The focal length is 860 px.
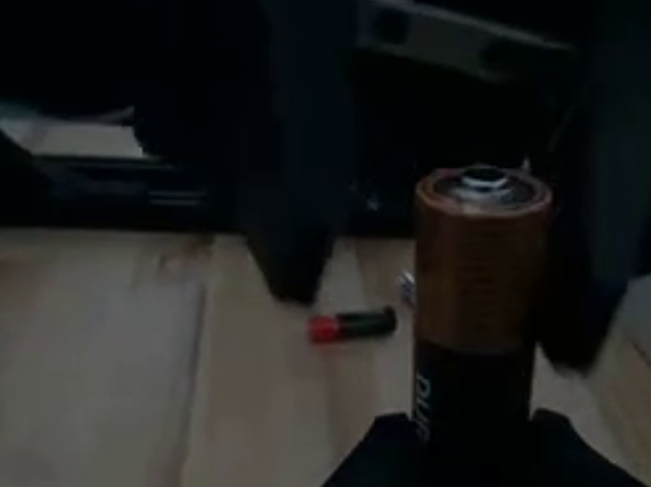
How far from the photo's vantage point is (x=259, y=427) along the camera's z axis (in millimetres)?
402

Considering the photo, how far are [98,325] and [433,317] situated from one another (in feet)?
1.323

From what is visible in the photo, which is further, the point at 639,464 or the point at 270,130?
the point at 639,464

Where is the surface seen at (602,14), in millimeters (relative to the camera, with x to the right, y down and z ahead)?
(43, -36, 133)

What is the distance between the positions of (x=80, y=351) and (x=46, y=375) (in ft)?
0.081

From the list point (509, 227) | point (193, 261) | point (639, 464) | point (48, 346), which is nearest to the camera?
point (509, 227)

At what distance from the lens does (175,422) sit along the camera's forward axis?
1.324 feet

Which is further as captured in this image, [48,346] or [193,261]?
[193,261]

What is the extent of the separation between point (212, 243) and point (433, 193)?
478mm

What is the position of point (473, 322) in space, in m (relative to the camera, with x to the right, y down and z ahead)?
(0.016, 0.009, 0.093)

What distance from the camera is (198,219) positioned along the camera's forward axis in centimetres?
57.1

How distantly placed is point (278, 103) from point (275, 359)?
0.361 m

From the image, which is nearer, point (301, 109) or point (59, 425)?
point (301, 109)

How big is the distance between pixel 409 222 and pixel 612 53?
17.73 inches

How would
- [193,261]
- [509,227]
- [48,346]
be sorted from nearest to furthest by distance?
[509,227] → [48,346] → [193,261]

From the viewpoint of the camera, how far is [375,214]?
57.6 centimetres

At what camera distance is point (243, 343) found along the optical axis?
464mm

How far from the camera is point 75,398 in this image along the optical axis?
41.4cm

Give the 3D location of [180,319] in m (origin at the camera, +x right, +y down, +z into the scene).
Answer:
(-0.080, 0.044, 0.482)

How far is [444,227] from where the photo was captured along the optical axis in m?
0.090

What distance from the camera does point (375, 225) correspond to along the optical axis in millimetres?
577

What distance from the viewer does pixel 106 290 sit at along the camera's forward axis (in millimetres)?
504

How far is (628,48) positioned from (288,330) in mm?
363
